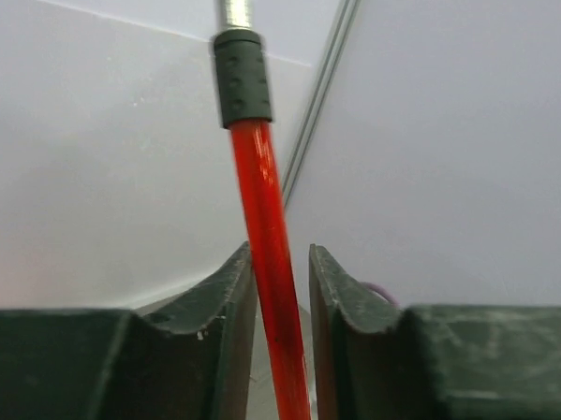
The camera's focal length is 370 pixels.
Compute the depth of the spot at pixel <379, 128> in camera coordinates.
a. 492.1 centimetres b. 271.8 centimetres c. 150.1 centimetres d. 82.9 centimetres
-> d
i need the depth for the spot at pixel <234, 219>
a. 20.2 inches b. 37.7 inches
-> b
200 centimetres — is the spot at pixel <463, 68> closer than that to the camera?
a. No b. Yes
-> b
